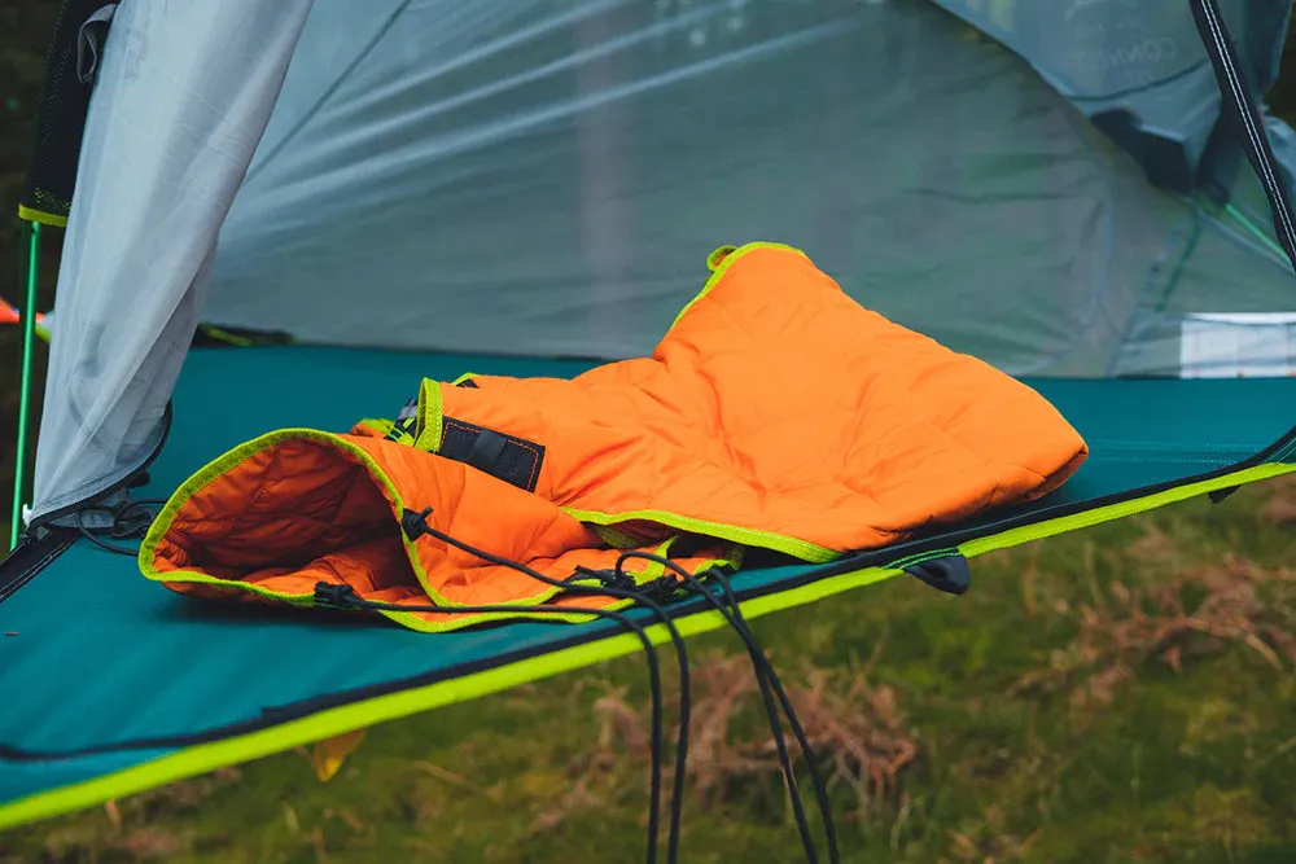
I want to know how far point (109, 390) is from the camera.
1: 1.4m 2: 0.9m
1
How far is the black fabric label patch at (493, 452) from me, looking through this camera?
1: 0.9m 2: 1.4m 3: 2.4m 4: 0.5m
2
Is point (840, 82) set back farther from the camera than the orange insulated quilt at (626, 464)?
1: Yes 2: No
1
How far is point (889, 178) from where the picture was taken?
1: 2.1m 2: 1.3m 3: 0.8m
1
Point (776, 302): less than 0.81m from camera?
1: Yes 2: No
2
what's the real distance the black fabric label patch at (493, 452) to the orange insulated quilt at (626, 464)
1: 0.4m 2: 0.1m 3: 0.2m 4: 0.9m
2
